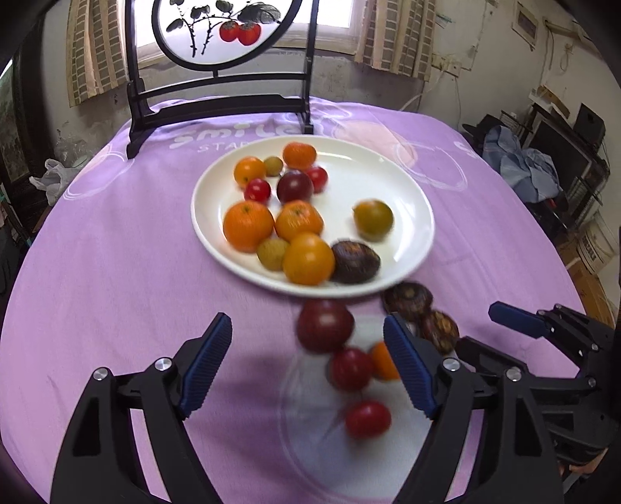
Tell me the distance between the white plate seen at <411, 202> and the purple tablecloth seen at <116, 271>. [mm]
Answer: 336 mm or so.
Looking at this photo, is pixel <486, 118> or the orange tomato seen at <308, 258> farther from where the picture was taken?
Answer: Looks like pixel <486, 118>.
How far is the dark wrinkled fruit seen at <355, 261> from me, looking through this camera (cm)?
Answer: I'd say 18.1 cm.
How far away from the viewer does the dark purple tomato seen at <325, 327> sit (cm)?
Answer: Its depth is about 14.8 cm.
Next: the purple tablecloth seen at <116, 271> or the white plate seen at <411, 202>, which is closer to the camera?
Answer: Pretty sure it's the purple tablecloth.
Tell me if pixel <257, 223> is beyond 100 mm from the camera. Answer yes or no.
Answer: yes
